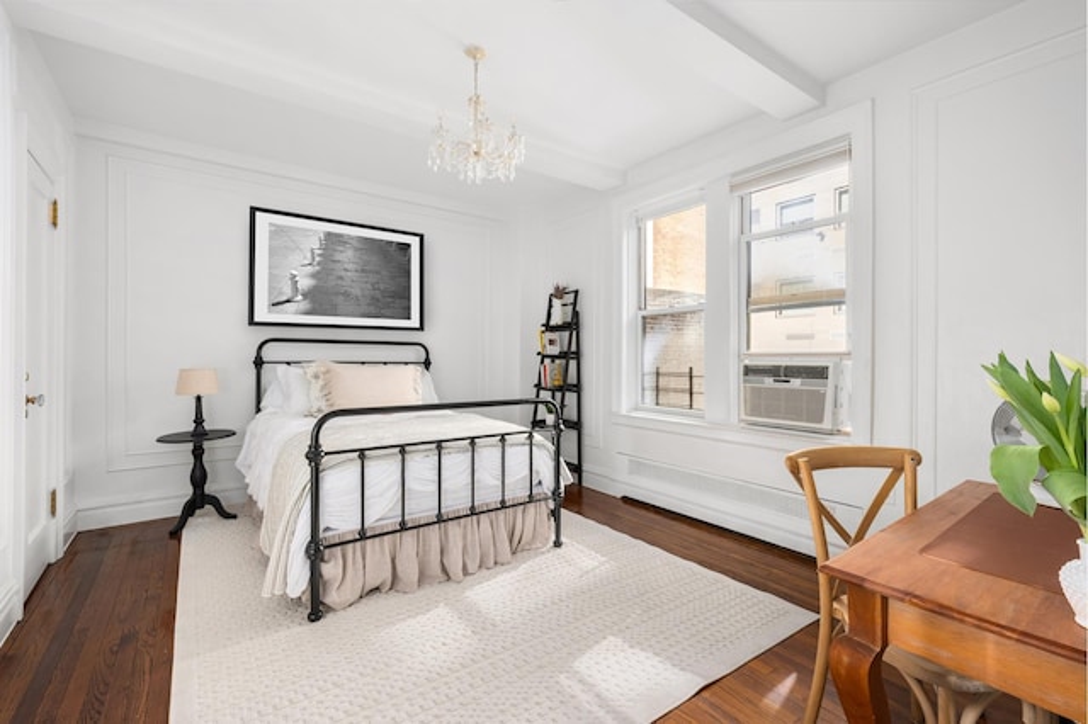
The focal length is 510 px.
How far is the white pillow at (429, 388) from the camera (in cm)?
431.6
